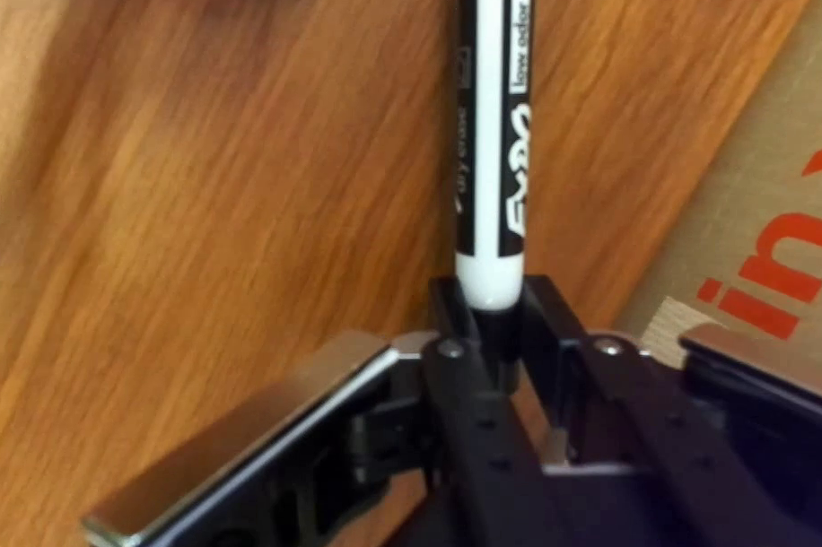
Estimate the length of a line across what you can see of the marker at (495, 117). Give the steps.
Real size ~ 1.6 cm
Opposite edges: (456, 117), (530, 117)
Size in the image = 530 - 456 = 74 px
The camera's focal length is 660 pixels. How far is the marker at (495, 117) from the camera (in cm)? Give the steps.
Distance from the camera = focal length * real size / size in the image = 660 * 1.6 / 74 = 14.3 cm
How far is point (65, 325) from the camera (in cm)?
16.5
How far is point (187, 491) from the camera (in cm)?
9.0
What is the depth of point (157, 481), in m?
0.092
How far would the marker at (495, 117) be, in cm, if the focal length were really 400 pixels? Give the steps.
Distance from the camera = focal length * real size / size in the image = 400 * 1.6 / 74 = 8.6 cm
